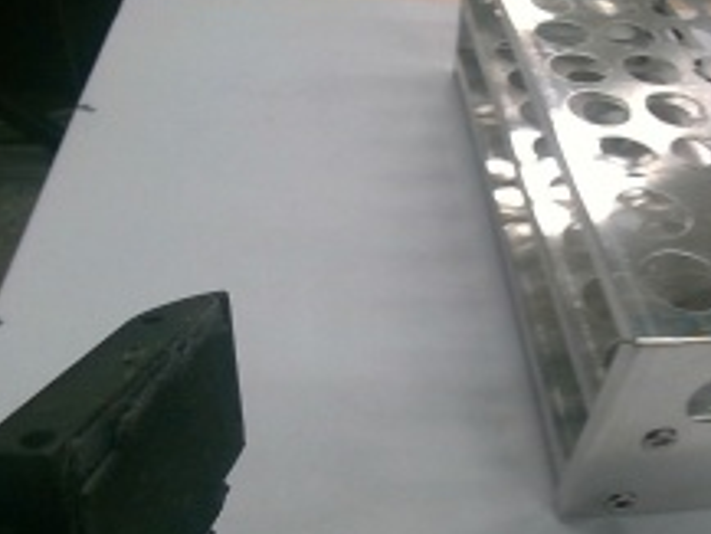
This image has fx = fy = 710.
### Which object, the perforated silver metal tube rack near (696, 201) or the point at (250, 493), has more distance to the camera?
the point at (250, 493)

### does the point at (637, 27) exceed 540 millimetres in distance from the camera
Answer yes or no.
no

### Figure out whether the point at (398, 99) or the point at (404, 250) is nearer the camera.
the point at (404, 250)

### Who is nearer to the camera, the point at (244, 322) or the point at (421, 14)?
the point at (244, 322)

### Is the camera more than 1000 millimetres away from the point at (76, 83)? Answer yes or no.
yes

